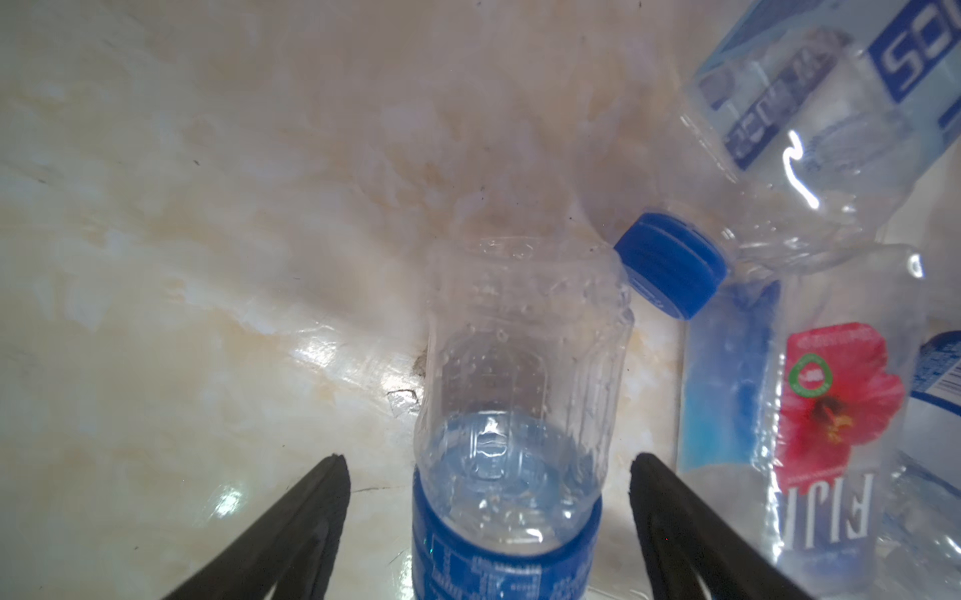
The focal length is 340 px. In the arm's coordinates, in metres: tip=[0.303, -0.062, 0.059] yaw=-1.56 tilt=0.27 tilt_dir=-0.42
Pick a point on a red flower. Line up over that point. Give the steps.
Red flower: pixel (832, 415)
Going straight down, the gripper lands at: (469, 385)
Gap right in the picture ≈ 0.107 m
Gap up in the picture ≈ 0.011 m (measured in the arm's xy plane; from this camera angle, the point appears below the landing spot)
Picture right, in the arm's axes = (cos(yaw), sin(yaw)) = (cos(-1.56), sin(-1.56)) = (0.011, -1.000)
Picture up, in the arm's axes = (-sin(yaw), cos(yaw)) = (1.000, 0.011)
Move = gap right × picture right + gap up × picture up = 0.107 × (0.011, -1.000) + 0.011 × (1.000, 0.011) = (0.012, -0.107) m
Target = tip + move = (0.303, -0.062) + (0.012, -0.107) = (0.315, -0.169) m
Length of the move = √(0.012² + (-0.107)²) = 0.108 m
Lined up already (within 0.02 m)? 0.108 ≥ 0.02, so no
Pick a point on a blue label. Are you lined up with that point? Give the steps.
Blue label: pixel (506, 571)
Going straight down, the gripper lands at: (469, 385)
Gap right in the picture ≈ 0.005 m
Gap up in the picture ≈ -0.018 m
Picture right, in the arm's axes = (cos(yaw), sin(yaw)) = (cos(-1.56), sin(-1.56)) = (0.011, -1.000)
Picture up, in the arm's axes = (-sin(yaw), cos(yaw)) = (1.000, 0.011)
Move = gap right × picture right + gap up × picture up = 0.005 × (0.011, -1.000) + (-0.018) × (1.000, 0.011) = (-0.018, -0.005) m
Target = tip + move = (0.303, -0.062) + (-0.018, -0.005) = (0.285, -0.067) m
Length of the move = √((-0.018)² + (-0.005)²) = 0.019 m
Lined up (within 0.02 m)? 0.019 < 0.02, so yes
